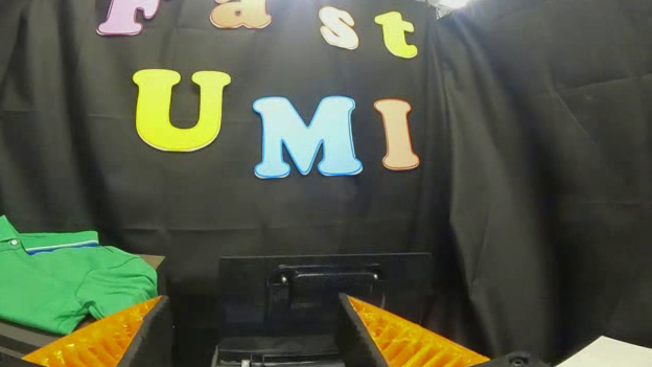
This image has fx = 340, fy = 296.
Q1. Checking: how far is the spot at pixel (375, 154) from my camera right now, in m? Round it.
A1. roughly 1.16m

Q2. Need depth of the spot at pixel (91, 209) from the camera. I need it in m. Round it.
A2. roughly 0.84m

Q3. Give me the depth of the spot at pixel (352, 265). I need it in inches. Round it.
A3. roughly 20in

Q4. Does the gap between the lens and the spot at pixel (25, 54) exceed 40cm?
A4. yes

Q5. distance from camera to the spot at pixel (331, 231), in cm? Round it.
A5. roughly 110cm

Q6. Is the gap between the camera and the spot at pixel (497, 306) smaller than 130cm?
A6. yes

